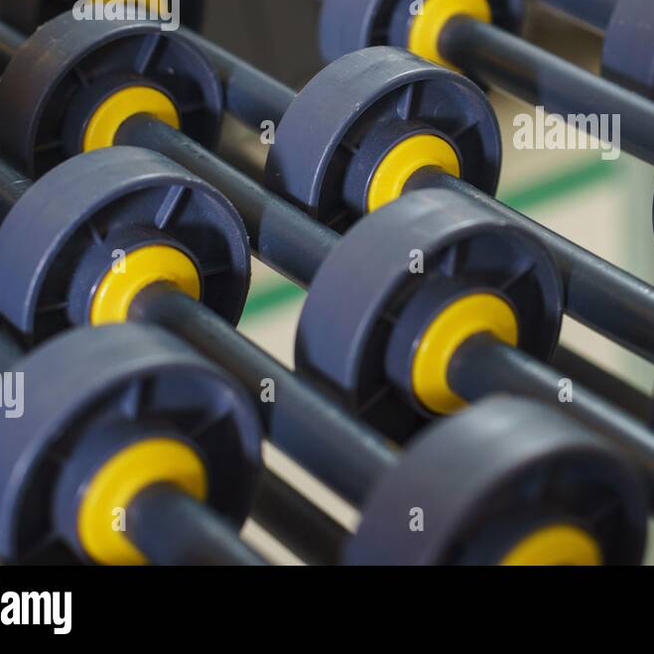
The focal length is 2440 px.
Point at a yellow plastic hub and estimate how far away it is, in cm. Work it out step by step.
Location: (127, 489)
Endpoints: (81, 545), (185, 444)
Apparent size = √((185 - 81)² + (545 - 444)²) = 145 px
Physical size ≈ 2.5 cm
Distance from the camera = focal length · physical size / apparent size = 2440 · 2.5 / 145 = 42.1 cm
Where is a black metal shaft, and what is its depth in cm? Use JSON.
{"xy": [652, 455], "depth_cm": 42.4}
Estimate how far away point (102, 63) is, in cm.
51.0
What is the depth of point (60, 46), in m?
0.50
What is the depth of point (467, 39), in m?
0.54
